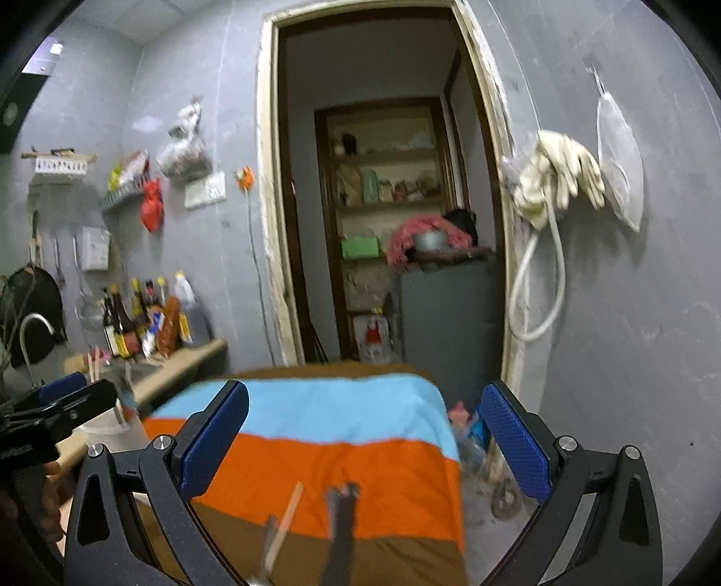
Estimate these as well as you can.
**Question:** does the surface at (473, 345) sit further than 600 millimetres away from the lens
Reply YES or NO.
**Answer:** YES

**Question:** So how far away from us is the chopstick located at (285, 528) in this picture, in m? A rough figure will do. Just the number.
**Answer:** 0.21

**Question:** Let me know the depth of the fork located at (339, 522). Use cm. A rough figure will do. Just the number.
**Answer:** 22

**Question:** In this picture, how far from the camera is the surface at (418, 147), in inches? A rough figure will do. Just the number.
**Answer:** 69

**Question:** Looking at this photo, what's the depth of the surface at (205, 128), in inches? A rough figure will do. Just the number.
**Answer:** 27

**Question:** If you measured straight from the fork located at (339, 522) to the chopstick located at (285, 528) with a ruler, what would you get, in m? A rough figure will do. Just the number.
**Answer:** 0.06

